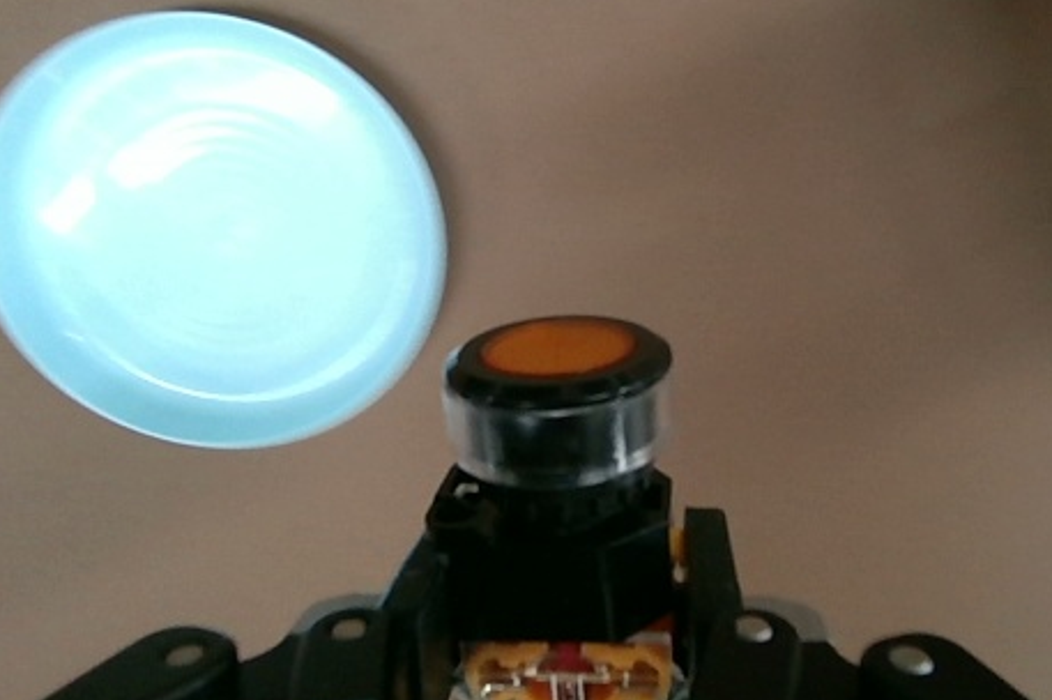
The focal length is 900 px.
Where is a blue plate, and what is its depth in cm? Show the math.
Location: (206, 219)
Opposite edges: (206, 14), (206, 445)
Apparent size = 445 − 14 = 431 px
Real size ≈ 18.4 cm
Depth = focal length × real size ÷ apparent size = 900 × 18.4 ÷ 431 = 38.4 cm
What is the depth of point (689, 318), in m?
0.420
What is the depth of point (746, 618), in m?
0.119
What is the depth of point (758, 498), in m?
0.450
